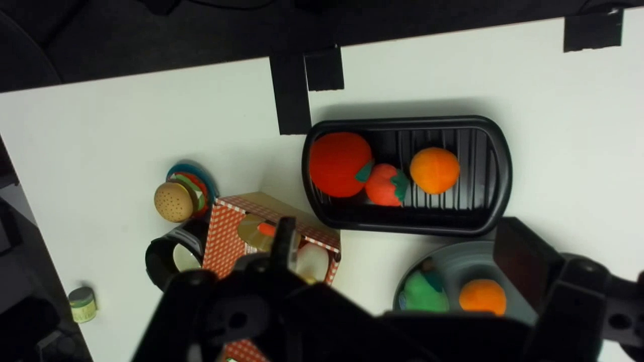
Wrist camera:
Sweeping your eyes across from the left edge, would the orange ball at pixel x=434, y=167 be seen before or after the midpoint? after
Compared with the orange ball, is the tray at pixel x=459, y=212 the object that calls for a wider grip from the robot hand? yes
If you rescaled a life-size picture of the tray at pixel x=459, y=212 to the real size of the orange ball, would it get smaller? yes
